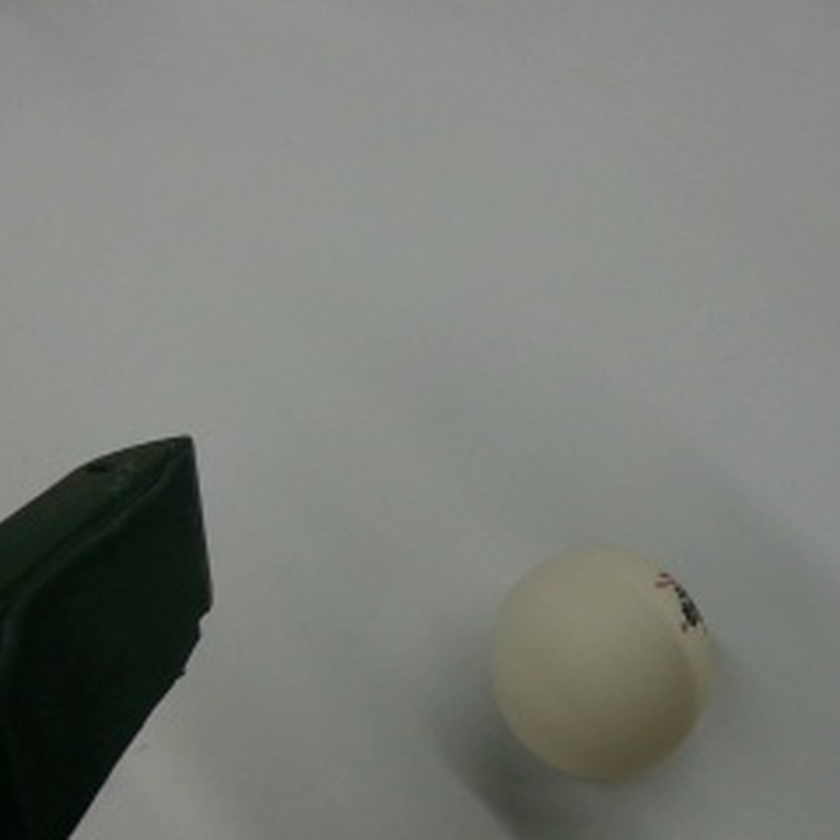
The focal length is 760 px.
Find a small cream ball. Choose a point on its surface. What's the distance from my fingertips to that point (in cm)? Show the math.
Where the fingertips would meet: at (566, 463), depth ≈ 11.2 cm
Small cream ball: at (607, 663), depth ≈ 12.4 cm
Ahead = object depth − fingertip depth = 12.4 − 11.2 = 1.2 cm
Right of the fingertips ≈ 0.8 cm
Down from the fingertips ≈ 3.3 cm
Distance = √(ahead² + right² + down²) = √(1.2² + 0.8² + 3.3²) = 3.6 cm
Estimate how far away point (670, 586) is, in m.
0.133
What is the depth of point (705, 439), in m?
0.188
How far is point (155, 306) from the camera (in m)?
0.195
